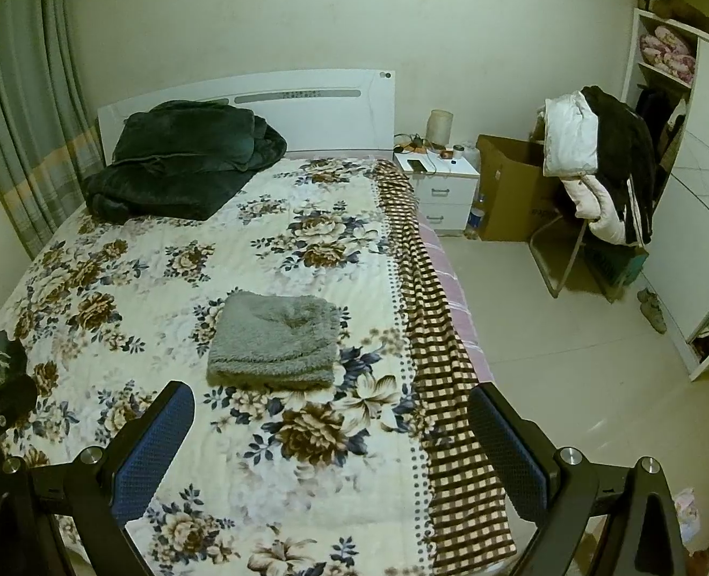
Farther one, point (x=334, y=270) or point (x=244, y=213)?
point (x=244, y=213)
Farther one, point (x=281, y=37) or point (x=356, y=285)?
point (x=281, y=37)
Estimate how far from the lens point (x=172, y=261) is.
41.7 inches or so.
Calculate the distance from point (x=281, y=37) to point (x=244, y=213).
The distance is about 44.1 inches.
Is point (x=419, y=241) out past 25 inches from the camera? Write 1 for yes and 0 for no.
1
